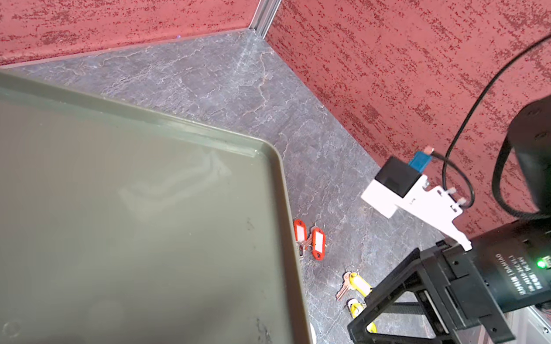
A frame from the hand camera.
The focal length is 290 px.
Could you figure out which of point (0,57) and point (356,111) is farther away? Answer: point (356,111)
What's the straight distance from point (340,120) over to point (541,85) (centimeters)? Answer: 34.1
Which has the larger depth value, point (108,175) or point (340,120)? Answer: point (340,120)
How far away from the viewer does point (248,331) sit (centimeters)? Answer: 11.9
